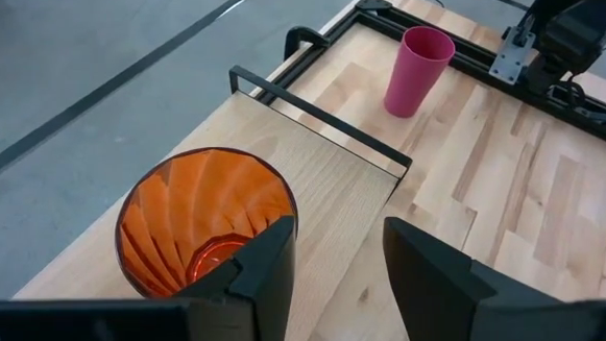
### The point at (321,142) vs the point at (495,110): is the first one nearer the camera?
yes

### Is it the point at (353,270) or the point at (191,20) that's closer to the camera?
the point at (353,270)

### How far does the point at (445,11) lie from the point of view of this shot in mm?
around 754 millimetres

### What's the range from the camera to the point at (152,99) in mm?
around 1658 millimetres

